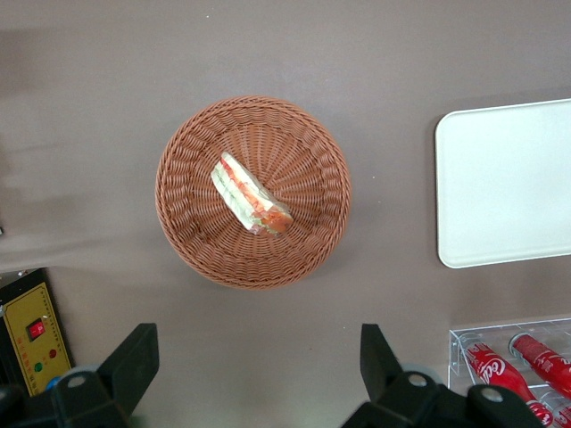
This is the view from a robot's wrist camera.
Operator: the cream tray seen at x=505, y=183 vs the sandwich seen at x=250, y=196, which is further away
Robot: The farther one is the cream tray.
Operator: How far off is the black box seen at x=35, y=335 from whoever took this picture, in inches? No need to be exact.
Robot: Approximately 21 inches.
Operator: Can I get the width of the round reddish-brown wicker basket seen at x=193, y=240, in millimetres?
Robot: Around 292 millimetres, I'd say.
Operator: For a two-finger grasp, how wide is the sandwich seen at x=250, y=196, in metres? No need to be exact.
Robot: I'd put it at 0.06 metres.
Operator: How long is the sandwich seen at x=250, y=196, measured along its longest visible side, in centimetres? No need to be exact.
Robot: It measures roughly 14 centimetres.
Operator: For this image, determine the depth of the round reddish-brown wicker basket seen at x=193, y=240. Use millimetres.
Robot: 556 millimetres.
